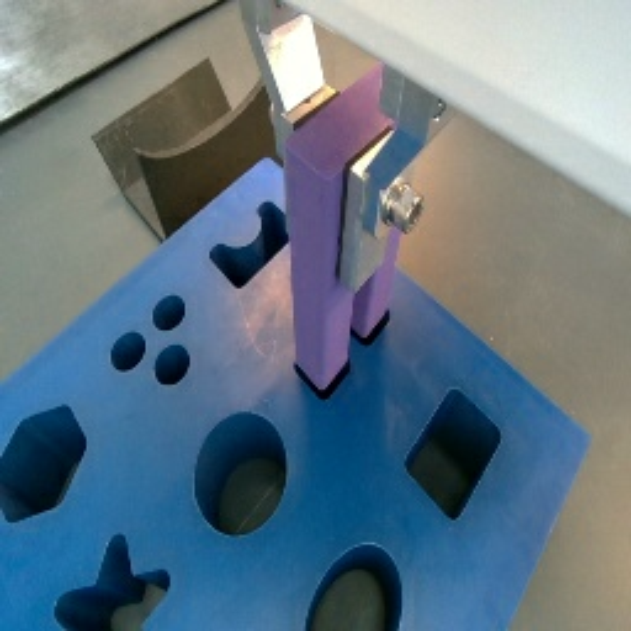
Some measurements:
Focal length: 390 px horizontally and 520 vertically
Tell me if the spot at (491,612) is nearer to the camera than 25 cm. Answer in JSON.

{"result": true}

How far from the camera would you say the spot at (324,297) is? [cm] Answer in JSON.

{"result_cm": 14.5}

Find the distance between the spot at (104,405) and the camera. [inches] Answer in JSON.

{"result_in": 7.6}

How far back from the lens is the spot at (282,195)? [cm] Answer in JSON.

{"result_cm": 25.4}

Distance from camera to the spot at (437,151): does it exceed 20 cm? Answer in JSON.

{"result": true}

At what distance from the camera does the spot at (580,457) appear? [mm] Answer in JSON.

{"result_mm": 174}

